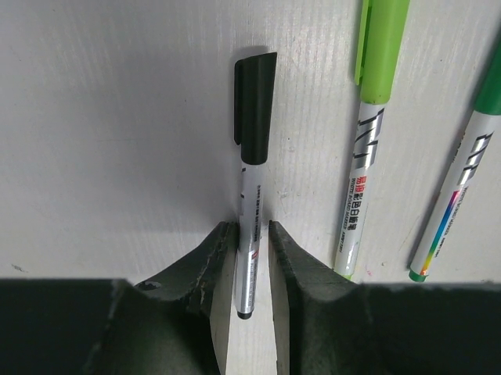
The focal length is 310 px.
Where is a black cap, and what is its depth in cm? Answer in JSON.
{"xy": [254, 72], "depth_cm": 10.7}
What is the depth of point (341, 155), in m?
0.137
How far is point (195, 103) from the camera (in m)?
0.118
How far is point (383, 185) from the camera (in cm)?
14.9
